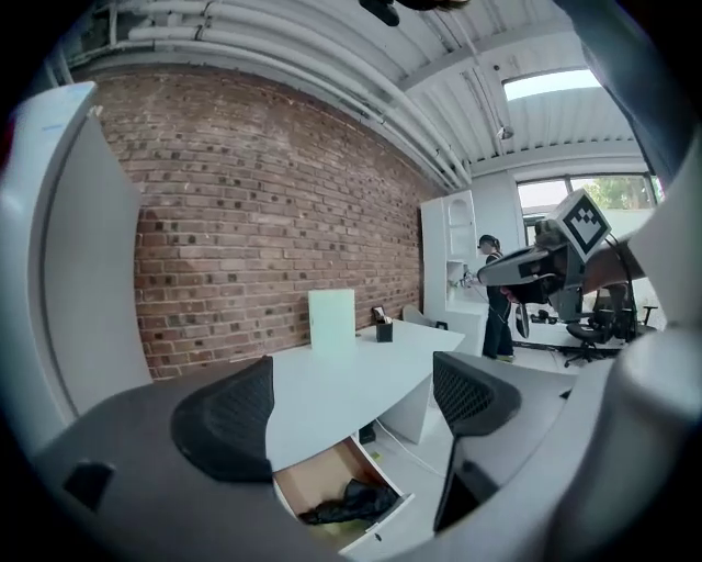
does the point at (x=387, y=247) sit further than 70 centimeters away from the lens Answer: yep
